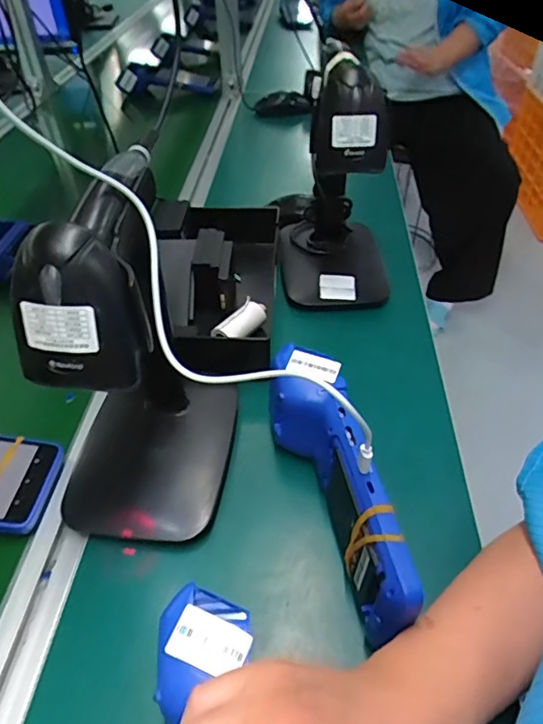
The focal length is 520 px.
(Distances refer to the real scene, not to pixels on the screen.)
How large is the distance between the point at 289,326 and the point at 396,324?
0.118m

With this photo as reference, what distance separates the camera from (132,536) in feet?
1.276

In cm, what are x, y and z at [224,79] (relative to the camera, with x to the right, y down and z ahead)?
(-10.5, -62.8, 116.5)

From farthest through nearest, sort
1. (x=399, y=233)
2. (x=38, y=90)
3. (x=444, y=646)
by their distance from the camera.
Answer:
(x=38, y=90) > (x=399, y=233) > (x=444, y=646)

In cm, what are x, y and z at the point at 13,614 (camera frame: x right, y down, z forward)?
(-18.1, 17.7, 36.7)

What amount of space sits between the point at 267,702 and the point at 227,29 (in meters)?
1.179

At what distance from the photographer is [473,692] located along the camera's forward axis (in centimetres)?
25.9

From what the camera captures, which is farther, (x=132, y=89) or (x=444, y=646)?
(x=132, y=89)

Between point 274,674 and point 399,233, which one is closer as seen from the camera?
point 274,674

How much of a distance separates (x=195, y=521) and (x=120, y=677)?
111 millimetres

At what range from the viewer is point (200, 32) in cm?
156.8

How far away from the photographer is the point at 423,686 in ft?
0.837

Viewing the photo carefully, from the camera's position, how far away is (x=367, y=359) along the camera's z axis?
22.38 inches

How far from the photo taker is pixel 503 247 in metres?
1.865

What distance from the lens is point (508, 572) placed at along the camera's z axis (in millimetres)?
330

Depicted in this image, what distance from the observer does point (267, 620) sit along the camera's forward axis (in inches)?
14.24

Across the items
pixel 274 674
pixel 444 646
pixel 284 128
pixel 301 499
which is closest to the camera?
pixel 274 674

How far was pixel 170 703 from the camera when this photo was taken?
0.260 metres

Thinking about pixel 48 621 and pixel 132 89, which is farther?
pixel 132 89

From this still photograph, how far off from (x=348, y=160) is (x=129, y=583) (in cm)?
40.6

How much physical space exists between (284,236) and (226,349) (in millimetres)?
248

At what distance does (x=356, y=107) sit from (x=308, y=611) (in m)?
0.411

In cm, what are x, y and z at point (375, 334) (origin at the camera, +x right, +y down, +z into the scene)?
(11.5, -3.1, 58.1)
